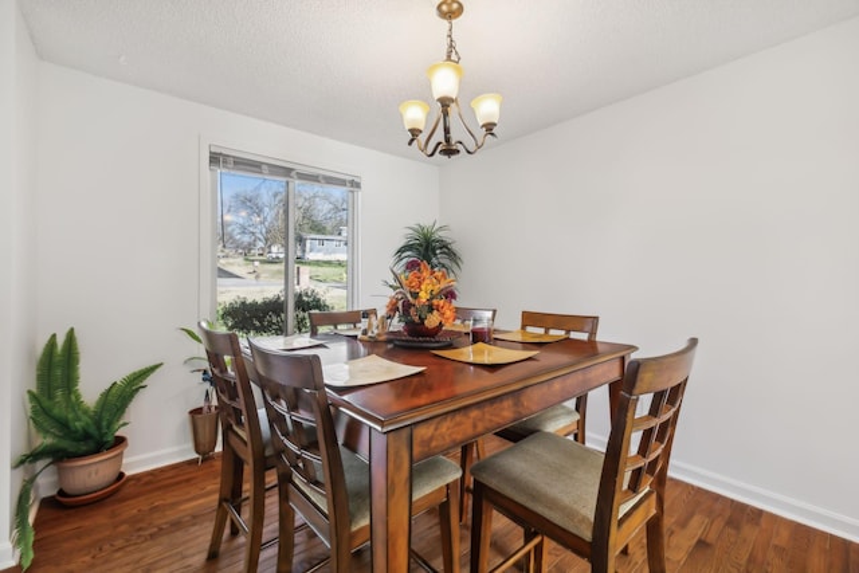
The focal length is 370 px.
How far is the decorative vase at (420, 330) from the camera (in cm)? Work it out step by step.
Endpoints: (403, 329), (442, 331)
Actual size ≈ 17.8 cm
Size in the image = √((442 - 403)² + (331 - 329)²) = 39 px
Distance = focal length × actual size / size in the image = 370 × 17.8 / 39 = 168.9 cm
